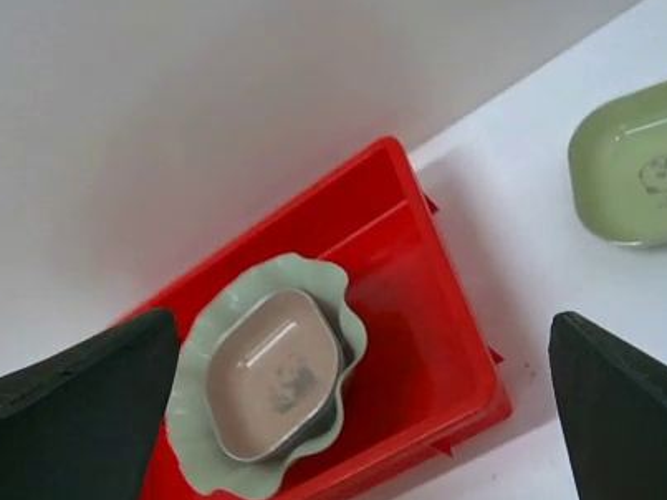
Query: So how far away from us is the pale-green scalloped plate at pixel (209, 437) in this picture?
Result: Around 23.8 inches.
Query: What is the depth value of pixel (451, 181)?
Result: Around 25.4 inches.
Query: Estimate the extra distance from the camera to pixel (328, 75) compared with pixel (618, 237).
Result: Around 4.1 inches.
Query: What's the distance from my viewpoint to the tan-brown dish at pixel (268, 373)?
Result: Around 25.2 inches.
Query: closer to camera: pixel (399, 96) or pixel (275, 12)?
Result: Pixel (275, 12).
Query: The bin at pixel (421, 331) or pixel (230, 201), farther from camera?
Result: Pixel (230, 201).
